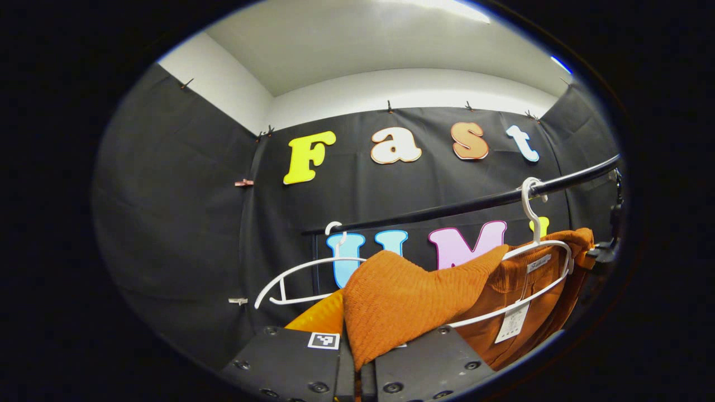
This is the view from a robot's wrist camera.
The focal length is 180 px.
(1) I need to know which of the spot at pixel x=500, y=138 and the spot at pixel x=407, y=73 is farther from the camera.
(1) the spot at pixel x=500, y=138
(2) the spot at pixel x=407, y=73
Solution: 2
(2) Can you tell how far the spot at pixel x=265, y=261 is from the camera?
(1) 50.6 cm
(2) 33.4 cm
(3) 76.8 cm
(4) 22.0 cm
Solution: 3
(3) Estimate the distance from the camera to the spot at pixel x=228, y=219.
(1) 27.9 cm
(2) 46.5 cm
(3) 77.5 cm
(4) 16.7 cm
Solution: 3
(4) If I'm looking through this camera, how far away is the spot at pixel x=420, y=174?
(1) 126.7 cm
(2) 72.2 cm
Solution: 2
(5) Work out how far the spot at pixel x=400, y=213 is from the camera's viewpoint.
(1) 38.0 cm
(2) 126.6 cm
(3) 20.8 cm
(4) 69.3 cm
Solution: 4
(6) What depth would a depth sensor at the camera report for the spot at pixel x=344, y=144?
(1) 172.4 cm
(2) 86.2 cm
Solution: 2
